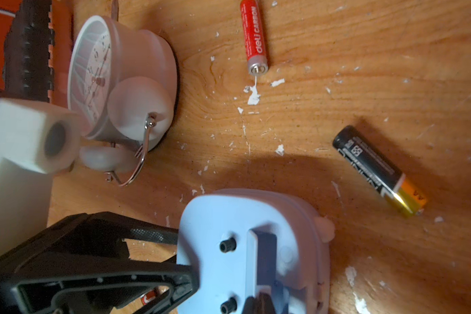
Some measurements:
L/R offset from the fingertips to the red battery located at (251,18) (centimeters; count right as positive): -0.7
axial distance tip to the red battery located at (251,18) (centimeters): 11.8
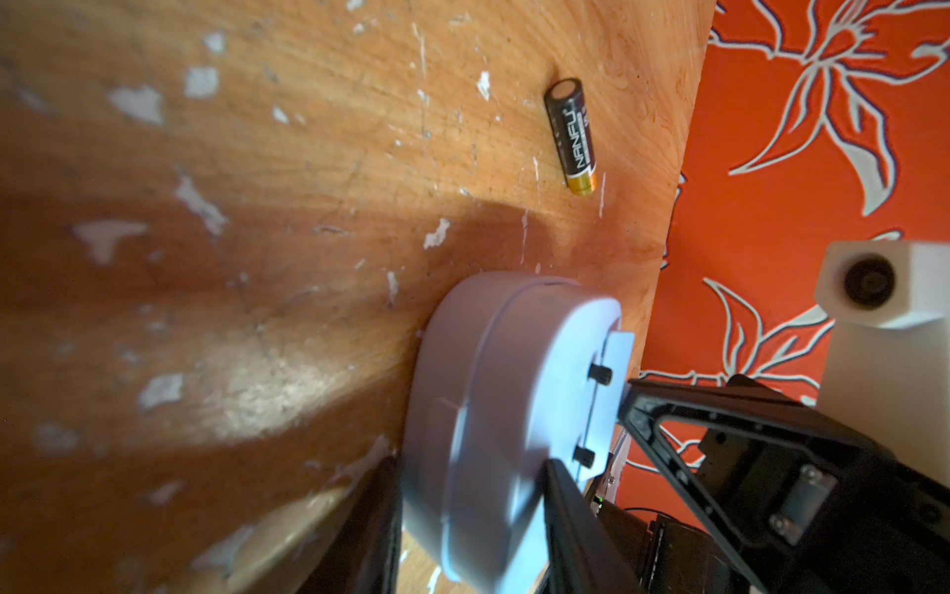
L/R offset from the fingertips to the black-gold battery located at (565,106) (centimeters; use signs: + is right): 3.2
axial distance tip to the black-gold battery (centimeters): 7.9
